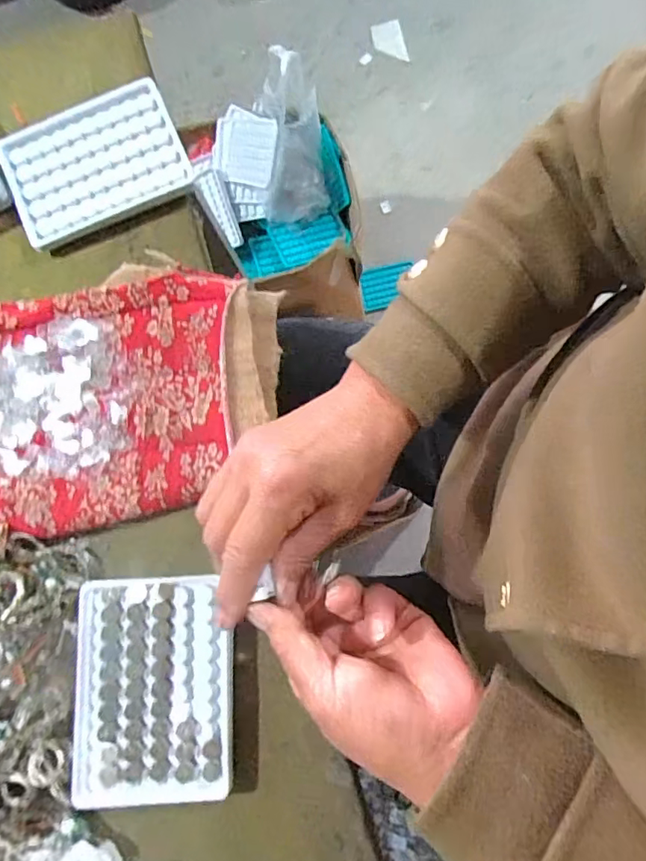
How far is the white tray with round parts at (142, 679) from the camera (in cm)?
32.5
